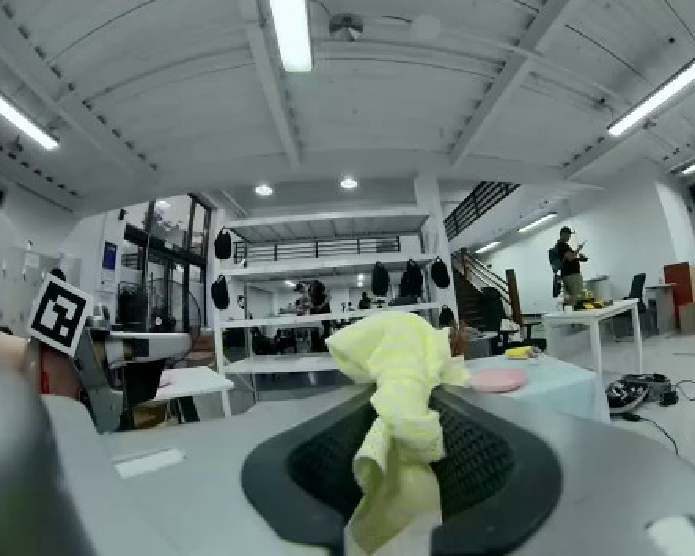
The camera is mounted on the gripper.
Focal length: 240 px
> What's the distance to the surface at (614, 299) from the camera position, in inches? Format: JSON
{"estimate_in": 99.3}
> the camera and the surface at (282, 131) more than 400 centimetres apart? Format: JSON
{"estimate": false}
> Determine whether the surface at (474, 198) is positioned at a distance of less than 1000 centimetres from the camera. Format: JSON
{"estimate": true}
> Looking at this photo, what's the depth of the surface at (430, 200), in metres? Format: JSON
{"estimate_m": 2.536}
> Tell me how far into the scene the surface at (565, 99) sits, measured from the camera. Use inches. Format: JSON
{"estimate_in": 54.4}
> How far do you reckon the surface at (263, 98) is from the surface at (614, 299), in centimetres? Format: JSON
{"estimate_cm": 578.5}
